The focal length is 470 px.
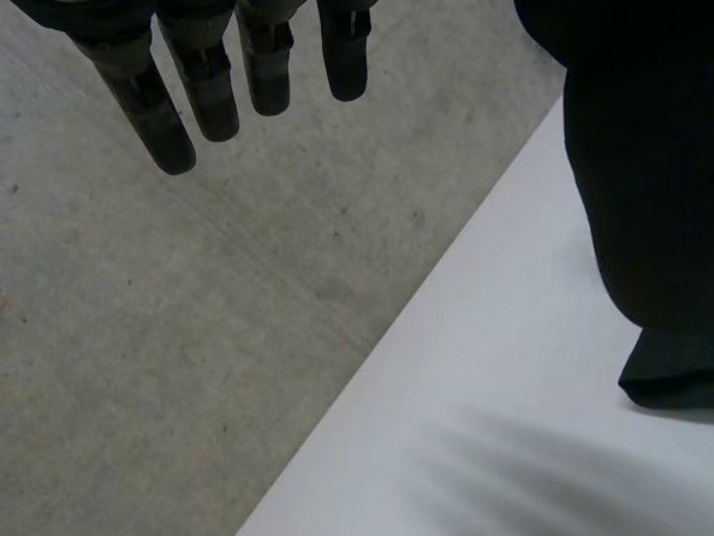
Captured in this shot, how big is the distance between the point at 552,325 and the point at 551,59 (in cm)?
68.4

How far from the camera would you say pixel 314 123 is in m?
0.71

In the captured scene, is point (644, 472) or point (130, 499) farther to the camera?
point (130, 499)

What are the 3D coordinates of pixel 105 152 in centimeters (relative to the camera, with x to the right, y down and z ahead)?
(-32.5, -15.0, 61.1)

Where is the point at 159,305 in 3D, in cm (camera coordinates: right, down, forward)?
(-25.7, 4.9, 61.4)

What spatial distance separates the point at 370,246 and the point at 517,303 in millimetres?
301

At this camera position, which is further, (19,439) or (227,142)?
(227,142)

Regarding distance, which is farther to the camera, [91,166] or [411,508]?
[91,166]

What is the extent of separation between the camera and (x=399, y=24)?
77.7 cm

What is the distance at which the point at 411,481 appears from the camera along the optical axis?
1.284 ft

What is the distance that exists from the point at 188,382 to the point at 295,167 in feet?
1.10

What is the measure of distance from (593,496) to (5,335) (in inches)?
24.60

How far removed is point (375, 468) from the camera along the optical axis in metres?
0.45

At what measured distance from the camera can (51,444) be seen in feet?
1.83

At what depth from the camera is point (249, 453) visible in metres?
0.63

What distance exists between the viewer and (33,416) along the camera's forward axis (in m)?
0.56

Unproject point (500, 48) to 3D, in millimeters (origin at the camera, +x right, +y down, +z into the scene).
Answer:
(255, -390, 841)

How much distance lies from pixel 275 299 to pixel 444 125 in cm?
40.1

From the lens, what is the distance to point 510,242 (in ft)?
1.90

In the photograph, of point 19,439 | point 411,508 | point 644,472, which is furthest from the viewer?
point 19,439

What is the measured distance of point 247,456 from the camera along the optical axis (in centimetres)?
63.0

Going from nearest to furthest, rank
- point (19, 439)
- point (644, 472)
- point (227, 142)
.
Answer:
point (644, 472)
point (19, 439)
point (227, 142)

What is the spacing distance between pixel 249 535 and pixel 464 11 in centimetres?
87.9
